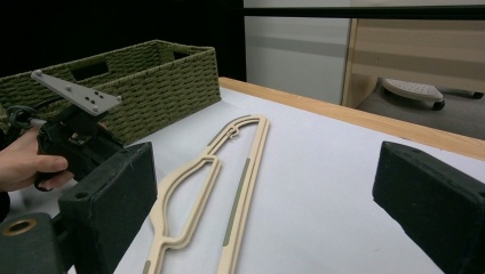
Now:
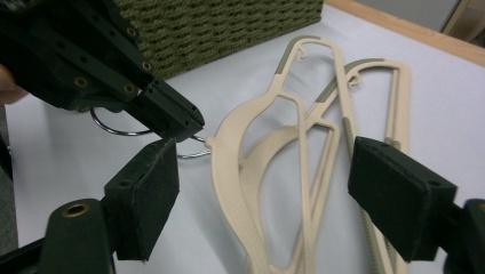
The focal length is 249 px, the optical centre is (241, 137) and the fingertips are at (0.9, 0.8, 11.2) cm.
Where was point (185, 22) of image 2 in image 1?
[121, 114]
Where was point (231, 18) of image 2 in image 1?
[153, 108]
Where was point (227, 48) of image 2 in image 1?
[154, 127]
